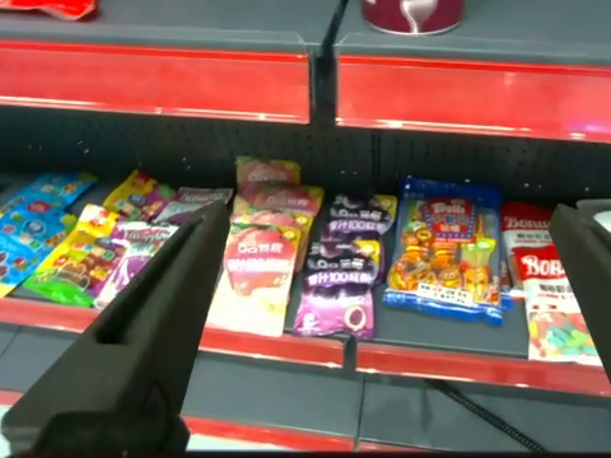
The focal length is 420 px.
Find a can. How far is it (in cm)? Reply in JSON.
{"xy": [388, 19], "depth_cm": 24.3}
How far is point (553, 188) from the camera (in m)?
0.681
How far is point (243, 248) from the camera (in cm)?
60.7
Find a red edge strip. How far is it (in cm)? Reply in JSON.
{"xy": [306, 350], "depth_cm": 56.2}
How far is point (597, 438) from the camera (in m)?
0.835
